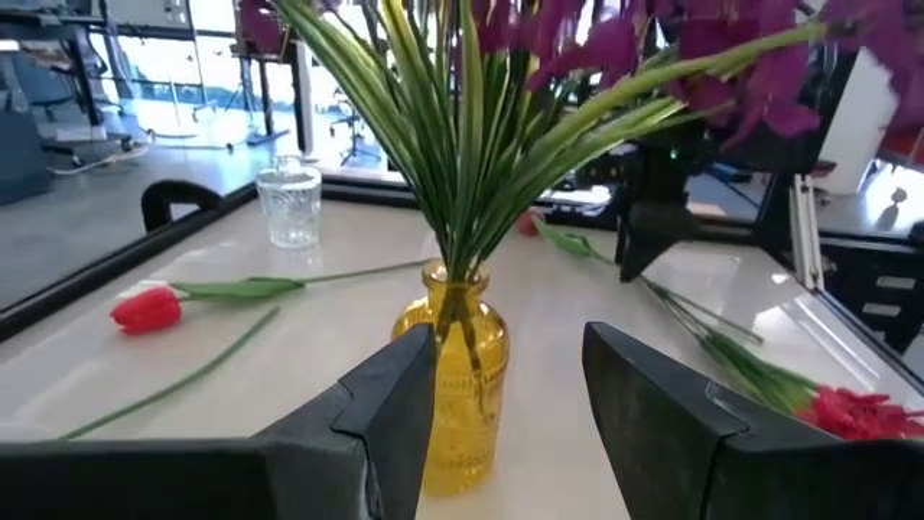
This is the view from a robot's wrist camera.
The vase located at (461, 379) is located 4 in from the end effector's fingertips.
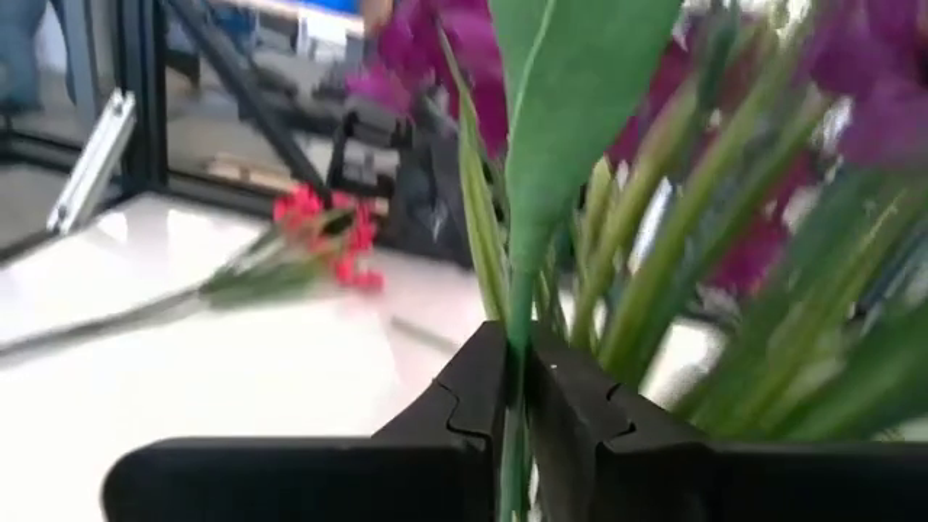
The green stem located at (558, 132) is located 2 in from the end effector's fingertips.
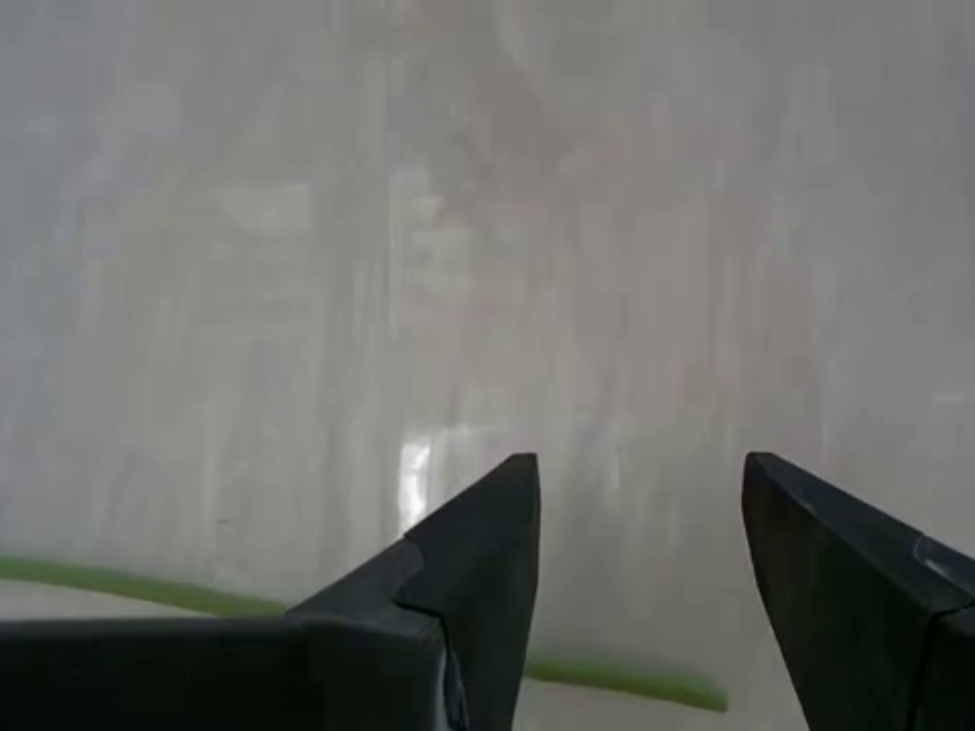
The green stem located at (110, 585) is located 5 in from the end effector's fingertips.
